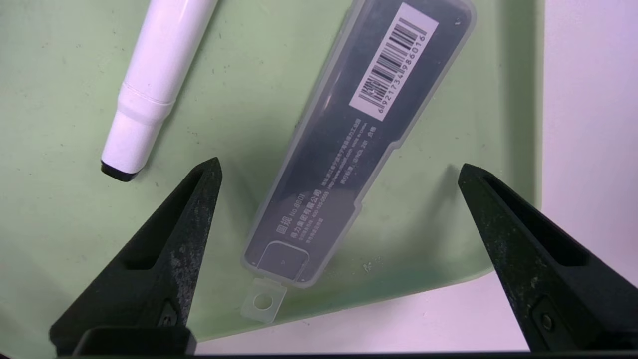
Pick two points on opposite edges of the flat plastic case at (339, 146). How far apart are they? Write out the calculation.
Actual size ≈ 3.5 cm
Endpoints: (299, 121), (380, 171)
Size in pixels = √((380 - 299)² + (171 - 121)²) = 95 px
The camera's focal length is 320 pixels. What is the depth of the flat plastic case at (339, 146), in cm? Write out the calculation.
Depth = focal length × actual size / size in pixels = 320 × 3.5 / 95 = 11.8 cm
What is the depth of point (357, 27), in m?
0.099
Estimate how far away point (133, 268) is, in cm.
7.7
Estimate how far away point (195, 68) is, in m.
0.117
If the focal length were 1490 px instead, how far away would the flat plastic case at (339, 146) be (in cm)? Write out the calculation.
Depth = focal length × actual size / size in pixels = 1490 × 3.5 / 95 = 54.9 cm
